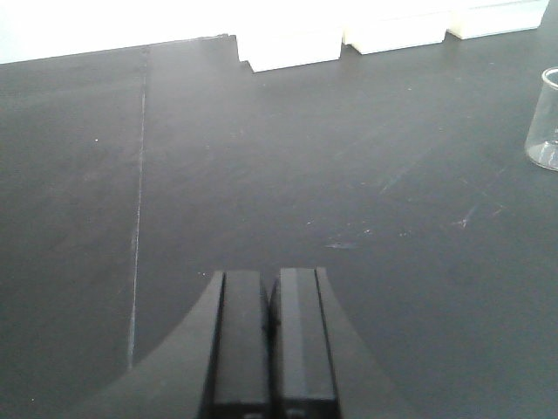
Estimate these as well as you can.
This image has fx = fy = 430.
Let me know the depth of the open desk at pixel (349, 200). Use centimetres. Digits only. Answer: 36.5
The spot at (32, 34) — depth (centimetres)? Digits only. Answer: 69.3
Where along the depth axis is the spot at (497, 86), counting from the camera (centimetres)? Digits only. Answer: 51.4
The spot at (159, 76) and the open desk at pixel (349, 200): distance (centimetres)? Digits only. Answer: 38.2
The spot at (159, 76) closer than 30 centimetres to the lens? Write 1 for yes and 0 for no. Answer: 0
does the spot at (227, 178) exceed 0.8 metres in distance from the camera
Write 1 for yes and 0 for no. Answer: 0
